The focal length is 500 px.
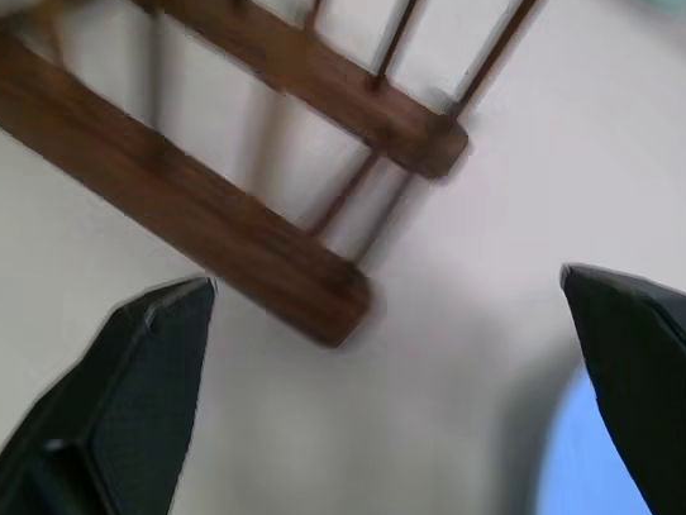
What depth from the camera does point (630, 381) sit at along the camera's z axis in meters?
0.08

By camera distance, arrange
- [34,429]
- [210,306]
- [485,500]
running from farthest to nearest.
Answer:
[485,500]
[210,306]
[34,429]

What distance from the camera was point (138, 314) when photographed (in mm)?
74

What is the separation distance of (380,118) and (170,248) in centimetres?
8.1

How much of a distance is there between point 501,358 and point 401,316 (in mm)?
39

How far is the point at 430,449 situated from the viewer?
6.04 inches

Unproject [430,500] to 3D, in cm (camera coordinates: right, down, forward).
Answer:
(2.6, 7.1, 14.5)

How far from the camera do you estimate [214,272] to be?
0.16 metres

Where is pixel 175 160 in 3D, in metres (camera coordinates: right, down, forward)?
(-0.057, -0.033, 0.170)

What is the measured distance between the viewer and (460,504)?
14.6 centimetres

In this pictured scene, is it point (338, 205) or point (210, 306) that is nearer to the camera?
point (210, 306)

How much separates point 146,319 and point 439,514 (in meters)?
0.11

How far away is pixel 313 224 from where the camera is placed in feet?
0.61

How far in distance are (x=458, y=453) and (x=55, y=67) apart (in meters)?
0.19

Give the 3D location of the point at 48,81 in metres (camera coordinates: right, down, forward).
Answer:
(-0.100, -0.060, 0.168)

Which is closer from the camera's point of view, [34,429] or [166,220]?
[34,429]

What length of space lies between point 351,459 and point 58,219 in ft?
0.39

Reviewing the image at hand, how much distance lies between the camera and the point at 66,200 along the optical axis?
162mm

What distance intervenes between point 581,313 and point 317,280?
92 mm

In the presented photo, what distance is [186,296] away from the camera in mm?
86

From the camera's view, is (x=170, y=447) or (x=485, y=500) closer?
(x=170, y=447)

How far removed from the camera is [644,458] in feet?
0.25

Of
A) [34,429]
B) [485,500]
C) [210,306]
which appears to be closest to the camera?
[34,429]
